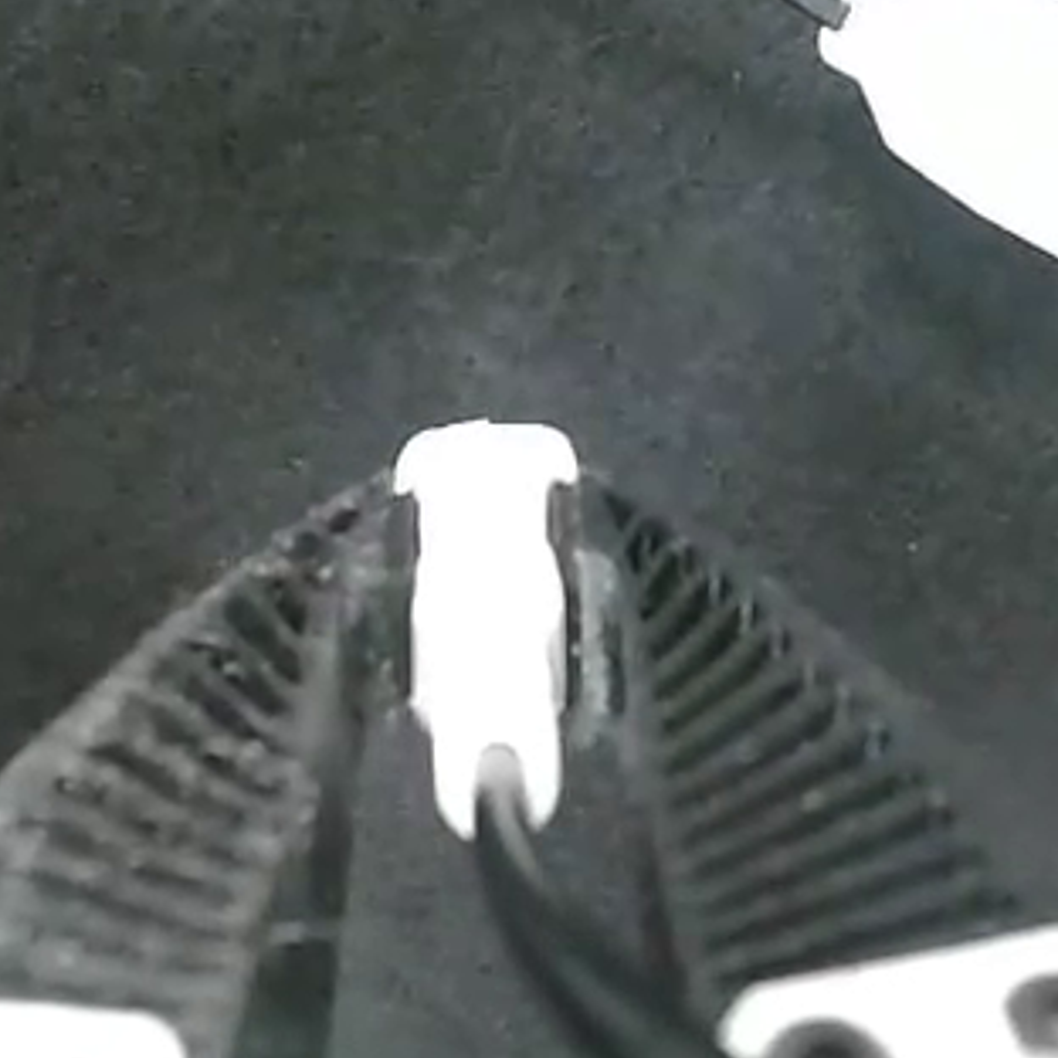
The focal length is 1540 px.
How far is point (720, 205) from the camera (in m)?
0.192
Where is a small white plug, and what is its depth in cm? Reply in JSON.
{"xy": [490, 662], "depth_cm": 11.9}
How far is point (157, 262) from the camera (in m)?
0.188
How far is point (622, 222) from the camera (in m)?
0.191
